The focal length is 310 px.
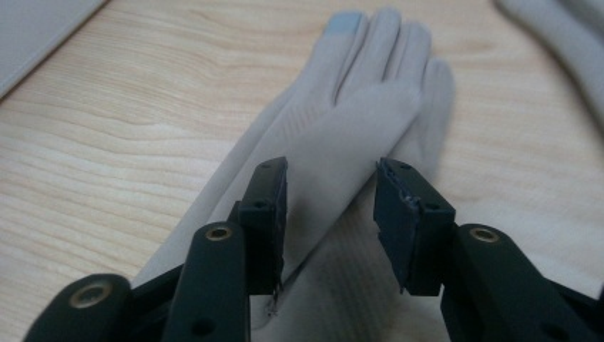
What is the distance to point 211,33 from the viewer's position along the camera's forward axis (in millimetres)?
199

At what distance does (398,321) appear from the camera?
3.44 inches

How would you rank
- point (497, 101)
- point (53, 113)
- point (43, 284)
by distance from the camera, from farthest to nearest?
1. point (53, 113)
2. point (497, 101)
3. point (43, 284)

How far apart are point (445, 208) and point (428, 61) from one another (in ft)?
0.30

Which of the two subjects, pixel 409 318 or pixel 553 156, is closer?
pixel 409 318

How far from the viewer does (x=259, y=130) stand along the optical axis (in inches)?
5.18

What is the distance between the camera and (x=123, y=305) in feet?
0.17

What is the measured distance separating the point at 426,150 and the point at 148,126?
13.7 centimetres

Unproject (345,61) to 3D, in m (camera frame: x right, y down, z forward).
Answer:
(0.020, -0.049, 0.140)

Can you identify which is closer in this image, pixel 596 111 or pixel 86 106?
pixel 596 111

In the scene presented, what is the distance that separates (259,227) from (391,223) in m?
0.04

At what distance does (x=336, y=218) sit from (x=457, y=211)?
5.6 centimetres

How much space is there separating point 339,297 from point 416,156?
0.183ft

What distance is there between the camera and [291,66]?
17.5 cm

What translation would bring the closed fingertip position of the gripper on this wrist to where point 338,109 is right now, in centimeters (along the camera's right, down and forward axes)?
(0.5, -2.9, 0.0)

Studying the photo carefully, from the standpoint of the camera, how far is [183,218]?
12.8 cm

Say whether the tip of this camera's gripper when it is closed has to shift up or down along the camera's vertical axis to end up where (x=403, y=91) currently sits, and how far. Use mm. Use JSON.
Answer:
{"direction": "up", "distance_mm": 35}

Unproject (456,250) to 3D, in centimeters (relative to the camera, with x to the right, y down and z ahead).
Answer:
(3.3, 1.7, 6.6)

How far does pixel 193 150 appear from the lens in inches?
5.96

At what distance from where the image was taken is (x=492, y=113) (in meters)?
0.14

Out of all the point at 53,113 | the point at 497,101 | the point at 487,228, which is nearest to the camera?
the point at 487,228

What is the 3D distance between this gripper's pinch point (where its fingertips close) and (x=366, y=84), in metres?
0.05

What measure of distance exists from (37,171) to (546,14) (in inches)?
10.81

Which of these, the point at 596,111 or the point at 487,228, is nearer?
the point at 487,228

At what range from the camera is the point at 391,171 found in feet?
0.29

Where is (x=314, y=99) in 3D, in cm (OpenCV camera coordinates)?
(0.5, -2.9, 12.6)

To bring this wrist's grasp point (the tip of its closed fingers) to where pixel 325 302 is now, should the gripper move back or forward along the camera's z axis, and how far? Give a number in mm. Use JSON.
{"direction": "back", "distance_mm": 24}
